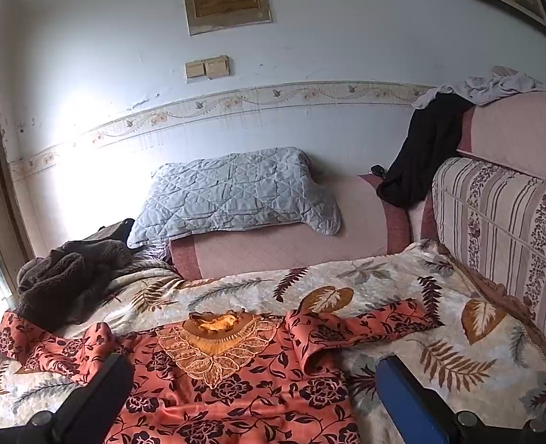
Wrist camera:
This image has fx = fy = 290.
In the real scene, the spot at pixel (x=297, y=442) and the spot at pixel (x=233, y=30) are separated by 50.9 in, point to point.
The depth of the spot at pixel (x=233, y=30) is 39.1 in.
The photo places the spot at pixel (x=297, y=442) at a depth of 13.0 in.
